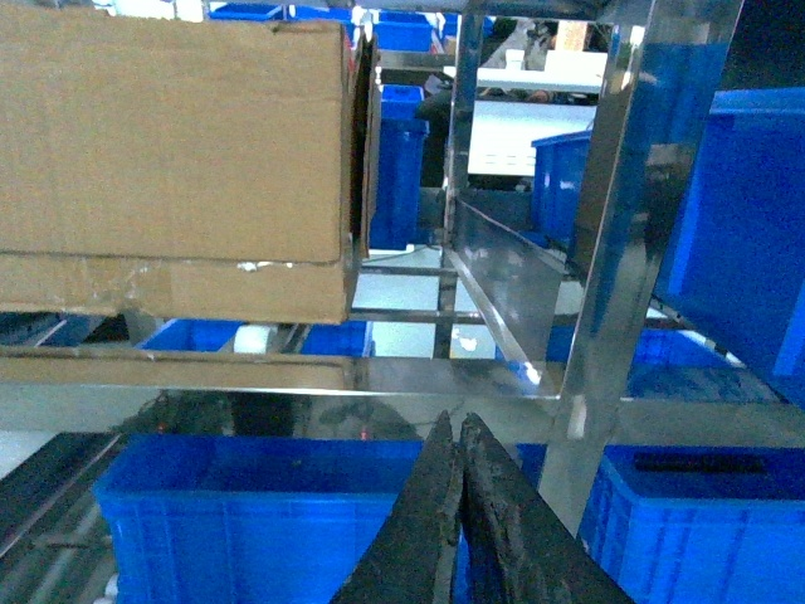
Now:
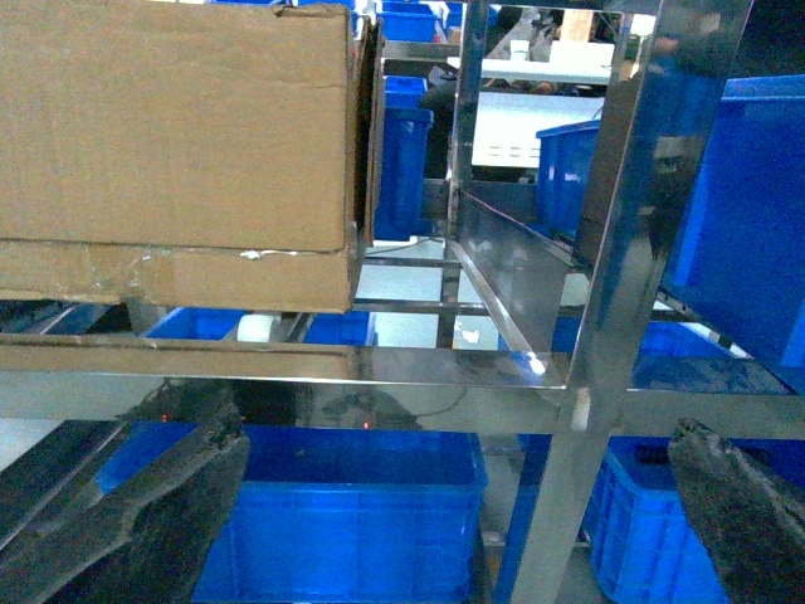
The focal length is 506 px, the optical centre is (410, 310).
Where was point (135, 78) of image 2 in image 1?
[132, 93]
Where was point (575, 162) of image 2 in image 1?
[570, 171]
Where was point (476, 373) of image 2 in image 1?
[471, 383]
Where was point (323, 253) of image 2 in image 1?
[320, 264]
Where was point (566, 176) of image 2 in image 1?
[561, 184]
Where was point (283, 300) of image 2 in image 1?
[280, 311]
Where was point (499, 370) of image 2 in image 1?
[495, 380]
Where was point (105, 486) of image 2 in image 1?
[100, 497]
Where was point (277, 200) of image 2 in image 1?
[273, 212]
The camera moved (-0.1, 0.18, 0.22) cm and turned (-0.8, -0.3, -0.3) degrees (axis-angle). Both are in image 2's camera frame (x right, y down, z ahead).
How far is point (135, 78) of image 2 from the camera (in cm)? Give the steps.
Same point in image 1: (132, 93)
Lens distortion: small
With the camera's turn undone = (132, 93) rotated by (0.8, 0.3, 0.3) degrees = (135, 84)
Shift in y = 84 - 78 = 6 px, too small to triangulate
Estimated depth ~ 30.3 cm
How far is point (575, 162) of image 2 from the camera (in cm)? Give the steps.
Same point in image 1: (570, 171)
Lens distortion: small
With the camera's turn undone = (570, 171) rotated by (0.8, 0.3, 0.3) degrees = (574, 164)
Shift in y = 164 - 162 = 2 px, too small to triangulate
Estimated depth ~ 76.3 cm
